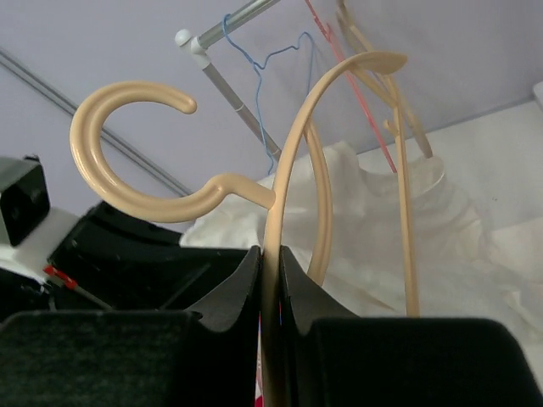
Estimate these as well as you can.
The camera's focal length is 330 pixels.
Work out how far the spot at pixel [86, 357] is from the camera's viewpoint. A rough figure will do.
The depth is 3 cm.
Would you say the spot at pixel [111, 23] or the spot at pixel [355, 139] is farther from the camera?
the spot at pixel [355, 139]
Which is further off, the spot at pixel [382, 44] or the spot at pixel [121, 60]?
It would be the spot at pixel [121, 60].
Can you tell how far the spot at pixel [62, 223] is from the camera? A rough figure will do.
Around 23 cm.
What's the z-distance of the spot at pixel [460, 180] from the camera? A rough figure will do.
69 cm or so.
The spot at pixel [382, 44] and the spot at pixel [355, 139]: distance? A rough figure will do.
Around 27 cm, point to point.
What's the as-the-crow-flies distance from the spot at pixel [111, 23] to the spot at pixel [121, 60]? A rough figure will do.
Straight line: 9 cm.
